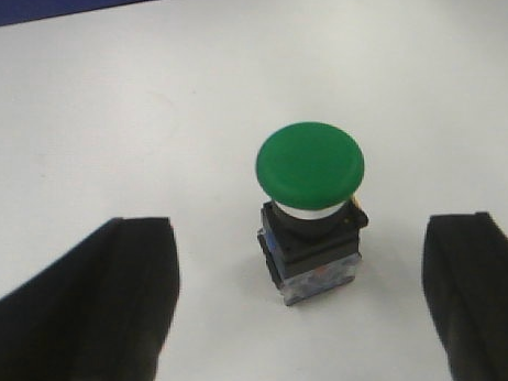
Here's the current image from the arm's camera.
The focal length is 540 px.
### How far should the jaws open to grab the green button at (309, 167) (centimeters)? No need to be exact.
4 centimeters.

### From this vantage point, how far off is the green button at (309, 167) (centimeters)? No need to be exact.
19 centimeters.

